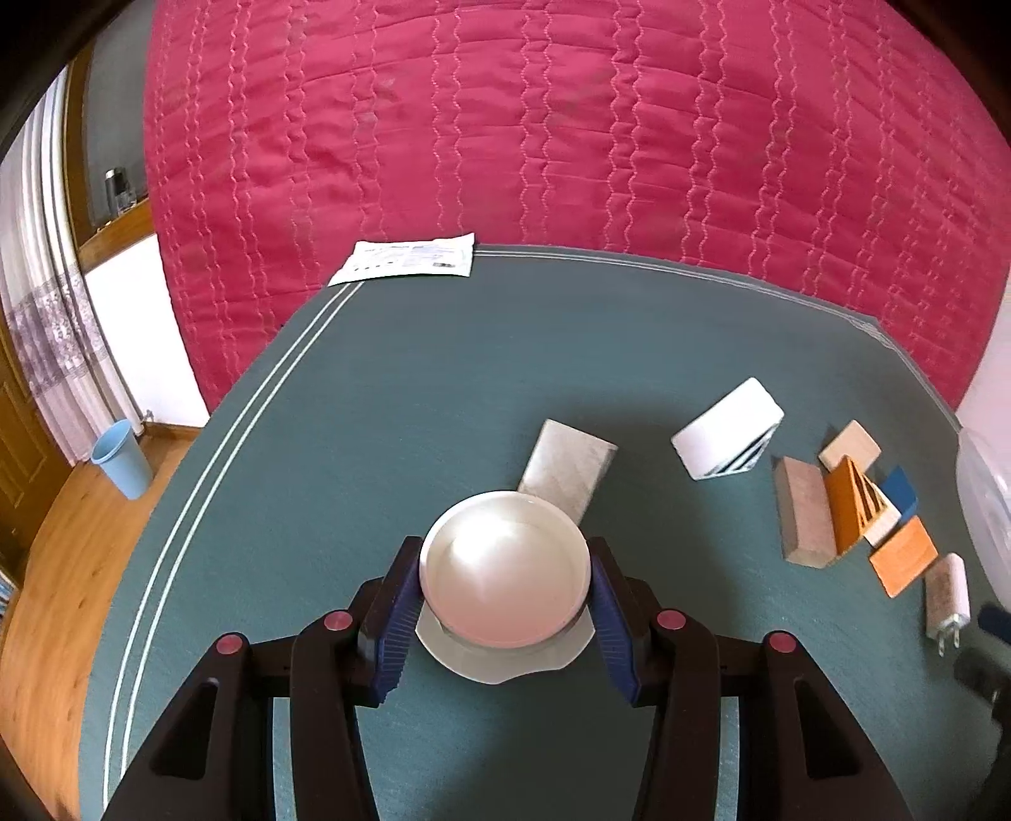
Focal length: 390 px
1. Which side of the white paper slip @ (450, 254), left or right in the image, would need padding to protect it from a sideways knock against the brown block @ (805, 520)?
right
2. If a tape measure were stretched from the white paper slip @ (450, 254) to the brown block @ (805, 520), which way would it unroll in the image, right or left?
right
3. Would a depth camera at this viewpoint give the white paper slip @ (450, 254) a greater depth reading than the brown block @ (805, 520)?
yes
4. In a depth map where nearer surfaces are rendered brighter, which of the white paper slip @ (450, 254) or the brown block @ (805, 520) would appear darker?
the white paper slip
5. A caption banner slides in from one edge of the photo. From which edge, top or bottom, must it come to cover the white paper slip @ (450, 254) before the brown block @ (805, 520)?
top
